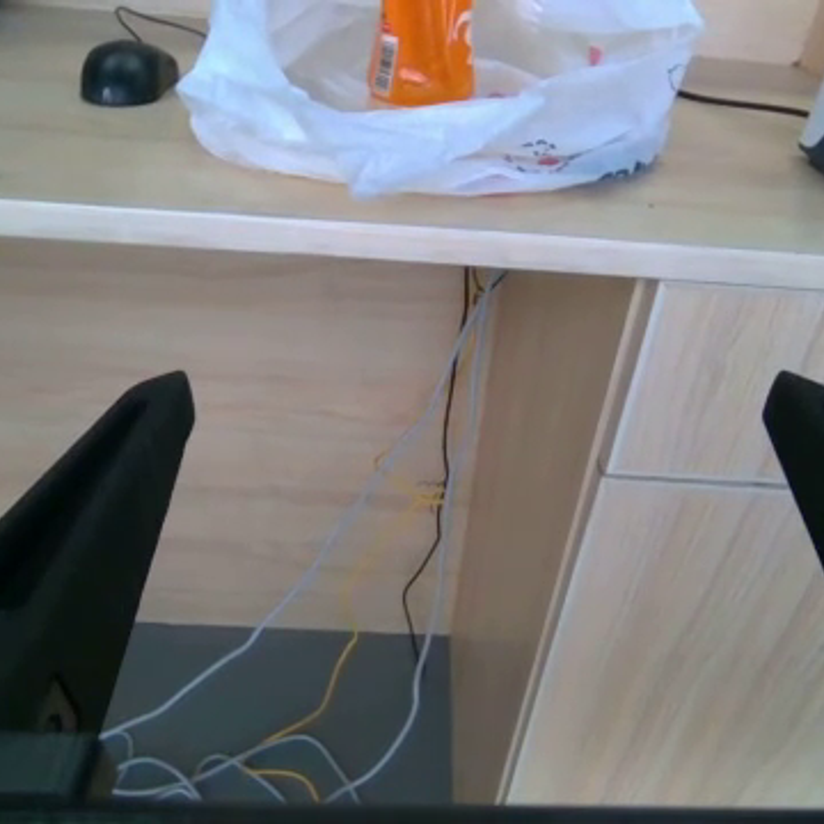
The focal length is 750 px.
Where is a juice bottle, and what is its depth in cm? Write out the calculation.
Pixel: (422, 72)
Endpoints: (374, 53), (472, 53)
Apparent size = 472 − 374 = 98 px
Physical size ≈ 6.2 cm
Depth = focal length × physical size / apparent size = 750 × 6.2 / 98 = 47.4 cm
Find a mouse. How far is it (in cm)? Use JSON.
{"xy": [127, 76], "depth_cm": 49.3}
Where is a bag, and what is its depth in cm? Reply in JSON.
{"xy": [559, 127], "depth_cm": 38.9}
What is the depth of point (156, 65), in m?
0.509
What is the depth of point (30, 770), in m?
0.062
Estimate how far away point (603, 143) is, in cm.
41.1
